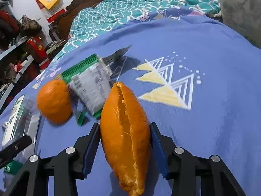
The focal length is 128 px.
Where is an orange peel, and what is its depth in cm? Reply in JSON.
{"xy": [125, 139], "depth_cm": 9.4}
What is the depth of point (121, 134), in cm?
9.6
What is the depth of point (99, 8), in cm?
158.8
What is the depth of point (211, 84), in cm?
14.9
